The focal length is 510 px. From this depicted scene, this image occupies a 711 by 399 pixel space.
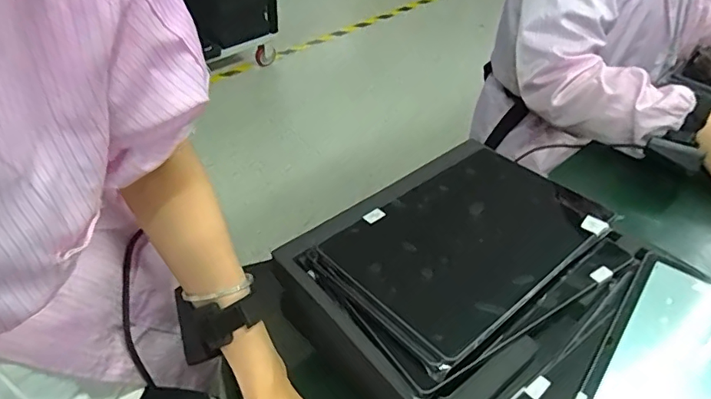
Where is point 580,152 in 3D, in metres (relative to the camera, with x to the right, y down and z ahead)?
(0.380, -0.080, 0.868)

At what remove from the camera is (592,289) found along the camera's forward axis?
18.19 inches

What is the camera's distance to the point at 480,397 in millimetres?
406

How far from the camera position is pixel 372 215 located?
0.51 metres

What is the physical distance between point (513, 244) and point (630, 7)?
56.9 cm

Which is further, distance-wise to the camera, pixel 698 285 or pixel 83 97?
pixel 698 285

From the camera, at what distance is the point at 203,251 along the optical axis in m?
0.41

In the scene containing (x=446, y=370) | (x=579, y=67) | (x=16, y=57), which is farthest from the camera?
(x=579, y=67)

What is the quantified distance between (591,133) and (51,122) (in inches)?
28.59

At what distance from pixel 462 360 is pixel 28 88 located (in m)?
0.33

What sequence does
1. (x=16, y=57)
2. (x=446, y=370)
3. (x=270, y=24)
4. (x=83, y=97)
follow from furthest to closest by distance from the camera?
(x=270, y=24)
(x=446, y=370)
(x=83, y=97)
(x=16, y=57)

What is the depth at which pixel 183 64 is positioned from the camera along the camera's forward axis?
318mm

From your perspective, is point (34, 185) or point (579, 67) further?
point (579, 67)

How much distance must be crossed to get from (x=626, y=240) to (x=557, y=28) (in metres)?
0.39

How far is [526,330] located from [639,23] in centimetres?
67.2

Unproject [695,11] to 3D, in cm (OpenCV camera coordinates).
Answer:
(61.9, -34.2, 93.5)

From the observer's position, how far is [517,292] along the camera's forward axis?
43.2 cm

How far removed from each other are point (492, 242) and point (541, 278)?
0.195 feet

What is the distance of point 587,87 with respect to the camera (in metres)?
0.75

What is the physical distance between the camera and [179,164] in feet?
1.34

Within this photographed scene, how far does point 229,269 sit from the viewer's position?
1.350 ft

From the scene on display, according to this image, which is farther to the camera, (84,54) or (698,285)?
(698,285)

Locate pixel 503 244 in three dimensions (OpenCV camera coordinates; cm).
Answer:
(13.8, 4.2, 48.0)
